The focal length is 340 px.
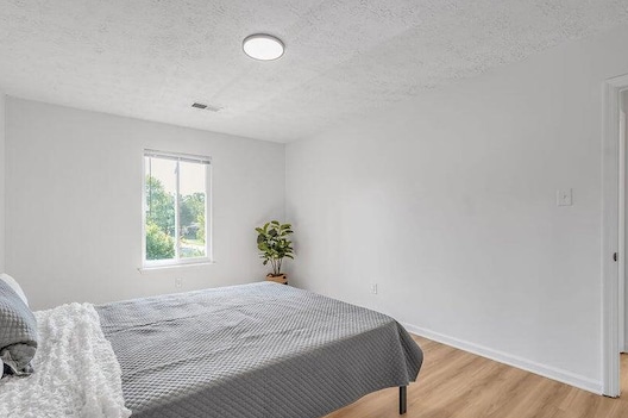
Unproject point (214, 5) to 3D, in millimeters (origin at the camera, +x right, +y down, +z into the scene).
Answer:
(-584, -1188, 1956)

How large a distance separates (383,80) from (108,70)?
2.38m

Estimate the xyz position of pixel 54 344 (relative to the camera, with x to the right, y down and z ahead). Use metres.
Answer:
(-1.27, 0.66, 1.58)

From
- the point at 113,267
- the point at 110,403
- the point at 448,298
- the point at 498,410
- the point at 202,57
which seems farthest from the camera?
the point at 113,267

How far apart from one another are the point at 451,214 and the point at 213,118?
293cm

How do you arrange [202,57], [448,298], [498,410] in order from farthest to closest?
[448,298] → [202,57] → [498,410]

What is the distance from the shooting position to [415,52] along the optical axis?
2608 millimetres

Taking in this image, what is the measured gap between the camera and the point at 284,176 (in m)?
5.40

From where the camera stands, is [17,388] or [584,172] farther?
[584,172]

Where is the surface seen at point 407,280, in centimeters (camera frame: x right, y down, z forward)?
(99, 77, 363)

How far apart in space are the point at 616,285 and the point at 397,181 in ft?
6.43

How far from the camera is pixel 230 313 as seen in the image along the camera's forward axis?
89.6 inches

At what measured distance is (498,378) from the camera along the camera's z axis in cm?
261

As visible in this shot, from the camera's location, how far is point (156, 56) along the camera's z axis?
8.33 ft

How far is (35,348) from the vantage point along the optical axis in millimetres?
1370

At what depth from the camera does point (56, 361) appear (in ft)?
4.58

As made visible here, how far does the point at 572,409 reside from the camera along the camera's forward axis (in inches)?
86.7

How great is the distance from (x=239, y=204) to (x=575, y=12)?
4044 millimetres

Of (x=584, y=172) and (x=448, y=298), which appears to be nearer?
(x=584, y=172)

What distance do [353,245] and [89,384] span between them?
3325mm

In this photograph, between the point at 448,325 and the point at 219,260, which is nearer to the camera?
the point at 448,325

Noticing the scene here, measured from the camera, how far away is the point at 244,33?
2.27m

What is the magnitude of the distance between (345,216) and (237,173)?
68.6 inches
